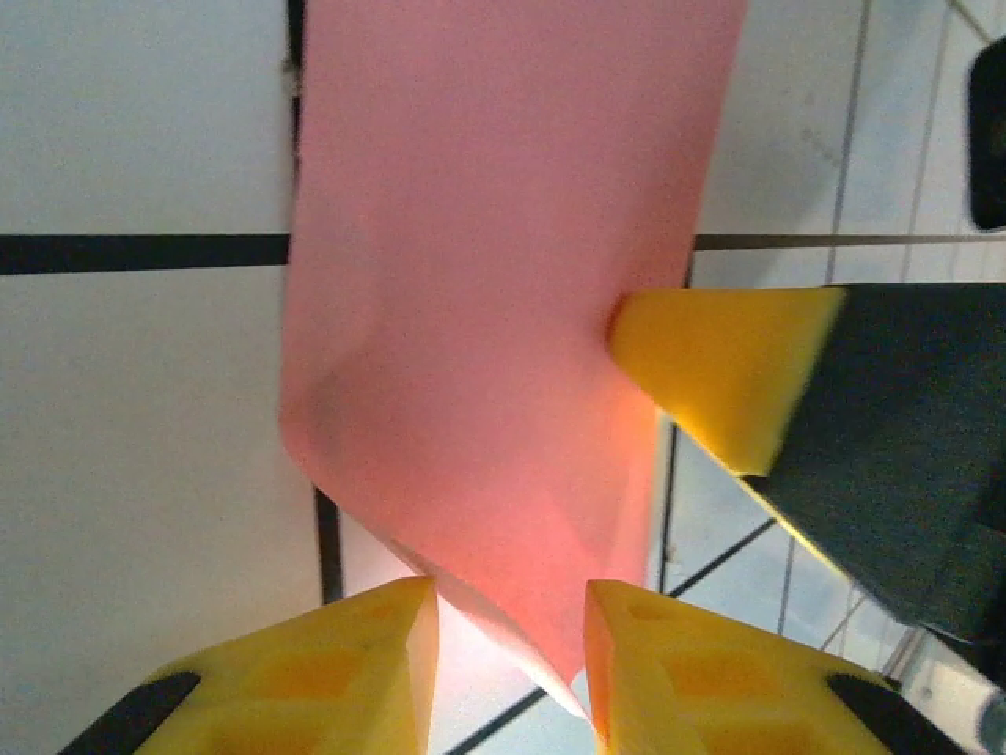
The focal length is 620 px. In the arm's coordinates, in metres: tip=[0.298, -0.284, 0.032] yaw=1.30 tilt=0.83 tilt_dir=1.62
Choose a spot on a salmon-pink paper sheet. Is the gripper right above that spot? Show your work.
Salmon-pink paper sheet: pixel (505, 153)
Going straight down, the gripper lands at: (423, 560)
Error right in the image ≈ 0.019 m
Error up in the image ≈ 0.067 m
Image right, in the arm's axes = (cos(yaw), sin(yaw)) = (cos(1.30), sin(1.30)) = (0.267, 0.964)
Image up, in the arm's axes = (-sin(yaw), cos(yaw)) = (-0.964, 0.267)
Move = error right × image right + error up × image up = 0.019 × (0.267, 0.964) + 0.067 × (-0.964, 0.267) = (-0.060, 0.036) m
Goal = tip + move = (0.298, -0.284) + (-0.060, 0.036) = (0.238, -0.248) m
Length of the move = √((-0.060)² + 0.036²) = 0.070 m
Lined up (within 0.02 m)? 0.070 ≥ 0.02, so no
